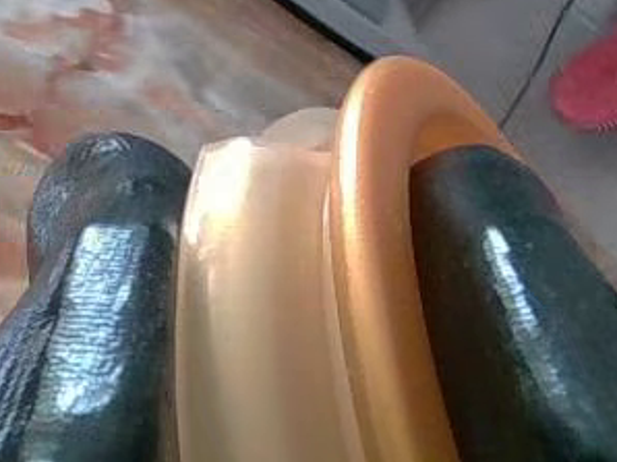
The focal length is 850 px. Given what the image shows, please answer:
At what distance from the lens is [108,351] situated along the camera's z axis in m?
0.07

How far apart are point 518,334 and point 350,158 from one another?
1.02 inches

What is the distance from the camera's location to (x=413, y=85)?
10.1 cm

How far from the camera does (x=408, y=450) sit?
2.72 inches

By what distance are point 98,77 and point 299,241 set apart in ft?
1.11

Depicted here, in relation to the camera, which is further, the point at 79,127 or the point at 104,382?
the point at 79,127

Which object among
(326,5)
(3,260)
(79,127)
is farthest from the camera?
(326,5)

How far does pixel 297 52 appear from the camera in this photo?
2.163 feet

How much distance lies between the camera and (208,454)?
0.07 meters

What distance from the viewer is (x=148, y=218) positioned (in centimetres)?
8.0

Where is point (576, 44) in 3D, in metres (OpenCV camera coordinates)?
(0.299, -0.209, 0.940)

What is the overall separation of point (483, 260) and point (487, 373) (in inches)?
0.41

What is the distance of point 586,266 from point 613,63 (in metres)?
0.89

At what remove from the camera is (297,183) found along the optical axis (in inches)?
3.38

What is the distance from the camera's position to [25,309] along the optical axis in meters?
0.07

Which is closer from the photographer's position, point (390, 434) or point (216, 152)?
point (390, 434)

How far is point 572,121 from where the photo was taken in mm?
902

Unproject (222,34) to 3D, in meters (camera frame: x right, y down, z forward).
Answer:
(-0.059, -0.136, 0.565)

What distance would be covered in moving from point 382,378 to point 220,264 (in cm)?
1.8

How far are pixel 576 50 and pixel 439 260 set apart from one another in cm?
92.7

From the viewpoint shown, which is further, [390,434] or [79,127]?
[79,127]

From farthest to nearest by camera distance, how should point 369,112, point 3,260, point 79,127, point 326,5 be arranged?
point 326,5, point 79,127, point 3,260, point 369,112

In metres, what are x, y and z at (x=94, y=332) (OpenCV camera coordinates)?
(-0.017, 0.008, 0.066)
